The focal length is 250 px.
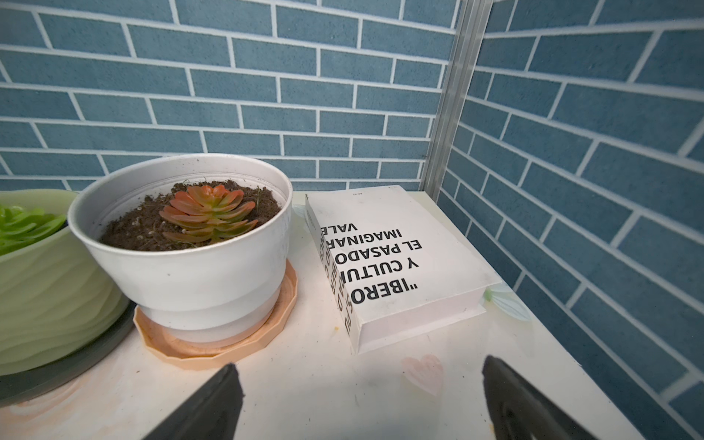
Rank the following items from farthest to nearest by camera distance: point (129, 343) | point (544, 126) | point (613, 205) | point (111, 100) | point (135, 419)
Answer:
point (111, 100) → point (544, 126) → point (613, 205) → point (129, 343) → point (135, 419)

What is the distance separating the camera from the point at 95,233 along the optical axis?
0.165 metres

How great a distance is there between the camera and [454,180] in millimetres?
505

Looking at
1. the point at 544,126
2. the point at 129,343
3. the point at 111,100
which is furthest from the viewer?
the point at 111,100

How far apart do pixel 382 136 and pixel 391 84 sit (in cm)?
8.7

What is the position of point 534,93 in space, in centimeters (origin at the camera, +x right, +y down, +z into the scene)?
(24.7, -15.8, 33.6)

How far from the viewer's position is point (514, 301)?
30.1 centimetres

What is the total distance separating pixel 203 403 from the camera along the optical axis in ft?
0.235

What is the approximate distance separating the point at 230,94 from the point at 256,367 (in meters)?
0.383

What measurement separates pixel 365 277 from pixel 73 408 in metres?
0.235

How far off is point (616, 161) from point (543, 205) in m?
0.085

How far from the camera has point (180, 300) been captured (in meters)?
0.157

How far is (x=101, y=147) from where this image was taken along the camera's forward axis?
422 mm

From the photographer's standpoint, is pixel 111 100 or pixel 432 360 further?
pixel 111 100

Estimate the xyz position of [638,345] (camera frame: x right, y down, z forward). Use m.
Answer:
(0.269, 0.110, 0.224)

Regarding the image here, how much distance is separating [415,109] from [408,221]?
0.253 m

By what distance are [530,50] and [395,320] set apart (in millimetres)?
381

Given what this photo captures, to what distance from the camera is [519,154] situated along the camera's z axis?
0.359m

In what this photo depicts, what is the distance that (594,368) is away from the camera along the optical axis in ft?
0.847

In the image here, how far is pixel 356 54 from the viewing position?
0.419 m

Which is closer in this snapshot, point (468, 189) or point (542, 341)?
point (542, 341)

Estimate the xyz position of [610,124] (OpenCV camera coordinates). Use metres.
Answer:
(0.263, -0.091, 0.252)

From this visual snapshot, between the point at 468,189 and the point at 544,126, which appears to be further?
the point at 468,189
